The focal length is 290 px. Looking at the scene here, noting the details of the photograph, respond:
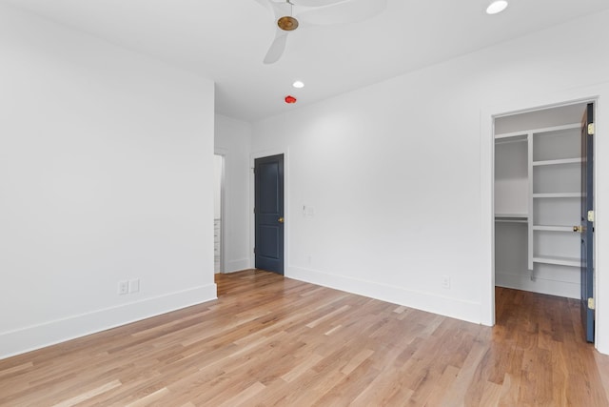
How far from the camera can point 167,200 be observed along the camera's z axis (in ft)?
10.8

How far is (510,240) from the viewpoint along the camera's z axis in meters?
4.15

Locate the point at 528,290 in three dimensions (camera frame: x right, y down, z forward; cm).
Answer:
(310, 120, 396)

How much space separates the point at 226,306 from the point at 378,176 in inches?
97.1

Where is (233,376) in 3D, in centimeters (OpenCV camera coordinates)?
(-50, 122, 203)

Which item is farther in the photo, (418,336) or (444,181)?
(444,181)

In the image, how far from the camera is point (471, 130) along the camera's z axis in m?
2.97

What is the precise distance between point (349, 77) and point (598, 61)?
88.6 inches

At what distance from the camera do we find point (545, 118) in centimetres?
376

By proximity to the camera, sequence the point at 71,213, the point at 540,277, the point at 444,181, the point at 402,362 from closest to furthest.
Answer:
the point at 402,362 < the point at 71,213 < the point at 444,181 < the point at 540,277

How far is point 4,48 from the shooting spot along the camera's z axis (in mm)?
2303

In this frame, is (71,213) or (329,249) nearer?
(71,213)

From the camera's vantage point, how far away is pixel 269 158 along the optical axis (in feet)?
16.9

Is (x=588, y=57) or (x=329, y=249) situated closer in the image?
(x=588, y=57)

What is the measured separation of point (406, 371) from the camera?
2.11 meters

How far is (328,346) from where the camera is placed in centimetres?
247

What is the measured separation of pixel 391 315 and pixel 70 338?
10.2 feet

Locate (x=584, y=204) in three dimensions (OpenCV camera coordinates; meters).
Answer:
(2.61, 0.01, 2.67)

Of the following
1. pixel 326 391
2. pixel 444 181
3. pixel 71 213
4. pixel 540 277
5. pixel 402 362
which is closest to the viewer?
pixel 326 391

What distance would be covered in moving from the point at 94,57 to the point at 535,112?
5193 millimetres

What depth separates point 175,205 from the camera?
335 centimetres

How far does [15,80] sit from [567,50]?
15.3ft

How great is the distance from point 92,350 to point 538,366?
352cm
